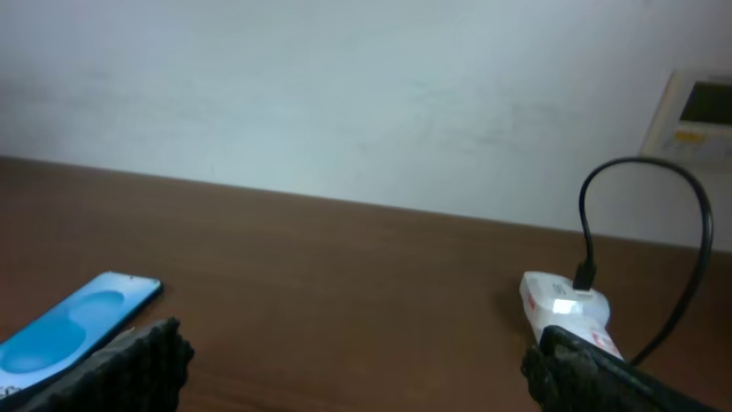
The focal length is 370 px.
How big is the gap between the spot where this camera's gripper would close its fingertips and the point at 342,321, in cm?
29.6

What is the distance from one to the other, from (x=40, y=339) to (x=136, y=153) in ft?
1.424

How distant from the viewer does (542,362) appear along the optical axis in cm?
9.2

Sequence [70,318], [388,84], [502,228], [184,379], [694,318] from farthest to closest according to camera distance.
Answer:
1. [502,228]
2. [388,84]
3. [694,318]
4. [70,318]
5. [184,379]

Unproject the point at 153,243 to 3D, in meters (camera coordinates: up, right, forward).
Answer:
(-0.050, -0.272, 0.480)

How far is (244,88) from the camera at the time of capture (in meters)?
0.598

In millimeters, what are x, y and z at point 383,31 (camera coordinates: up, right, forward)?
(253, 31, 539)

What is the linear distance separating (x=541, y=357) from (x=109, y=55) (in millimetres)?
747

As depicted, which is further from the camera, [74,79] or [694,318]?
[74,79]

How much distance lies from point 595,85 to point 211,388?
0.603m

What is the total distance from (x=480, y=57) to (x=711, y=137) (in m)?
0.346

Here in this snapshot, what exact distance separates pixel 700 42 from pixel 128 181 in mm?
894

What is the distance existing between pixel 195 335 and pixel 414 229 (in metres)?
0.342

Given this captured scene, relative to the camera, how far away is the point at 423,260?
0.497 metres

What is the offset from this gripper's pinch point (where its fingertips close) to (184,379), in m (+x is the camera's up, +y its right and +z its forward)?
(-0.010, -0.046, 0.000)

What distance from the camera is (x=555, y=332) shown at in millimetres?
88

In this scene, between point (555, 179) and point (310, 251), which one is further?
point (555, 179)

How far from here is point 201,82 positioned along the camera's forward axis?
1.978 feet

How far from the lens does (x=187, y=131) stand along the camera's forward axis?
0.639 metres

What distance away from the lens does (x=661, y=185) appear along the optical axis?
570mm

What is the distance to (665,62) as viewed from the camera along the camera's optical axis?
0.506 meters

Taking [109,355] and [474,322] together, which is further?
[474,322]

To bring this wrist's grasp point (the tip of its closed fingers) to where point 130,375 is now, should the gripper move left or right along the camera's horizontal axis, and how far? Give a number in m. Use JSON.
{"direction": "left", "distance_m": 0.046}

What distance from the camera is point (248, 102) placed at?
605mm

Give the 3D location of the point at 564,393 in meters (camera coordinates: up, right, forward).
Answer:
(-0.042, 0.045, 0.082)

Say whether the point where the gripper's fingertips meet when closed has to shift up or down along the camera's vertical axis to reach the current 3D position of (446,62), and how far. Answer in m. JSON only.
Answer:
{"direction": "up", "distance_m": 0.244}

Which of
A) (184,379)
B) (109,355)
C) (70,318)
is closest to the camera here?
(109,355)
